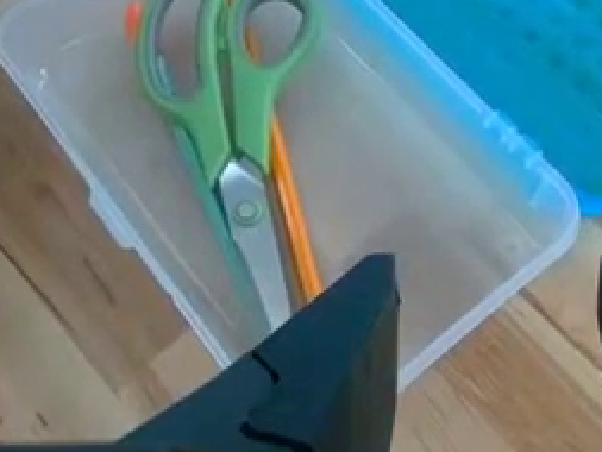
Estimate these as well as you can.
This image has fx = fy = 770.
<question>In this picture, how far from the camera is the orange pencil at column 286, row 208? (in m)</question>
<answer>The distance from the camera to the orange pencil at column 286, row 208 is 0.305 metres.</answer>
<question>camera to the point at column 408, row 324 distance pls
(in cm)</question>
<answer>The point at column 408, row 324 is at a depth of 29.4 centimetres.</answer>
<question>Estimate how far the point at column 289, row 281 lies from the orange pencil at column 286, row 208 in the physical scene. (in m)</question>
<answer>The distance of the orange pencil at column 286, row 208 from the point at column 289, row 281 is about 0.028 metres.</answer>
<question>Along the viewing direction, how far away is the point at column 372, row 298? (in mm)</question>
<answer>The point at column 372, row 298 appears at a camera distance of 91 millimetres.</answer>
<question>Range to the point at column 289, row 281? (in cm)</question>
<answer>The camera is separated from the point at column 289, row 281 by 30.2 centimetres.</answer>
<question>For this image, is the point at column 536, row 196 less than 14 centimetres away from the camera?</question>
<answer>Nope.</answer>
